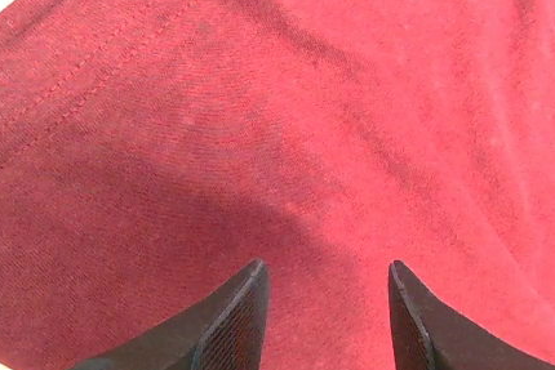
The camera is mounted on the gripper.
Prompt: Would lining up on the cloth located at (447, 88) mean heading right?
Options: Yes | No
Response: Yes

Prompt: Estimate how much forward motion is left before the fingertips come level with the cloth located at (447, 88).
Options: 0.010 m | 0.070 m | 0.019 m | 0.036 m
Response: 0.070 m

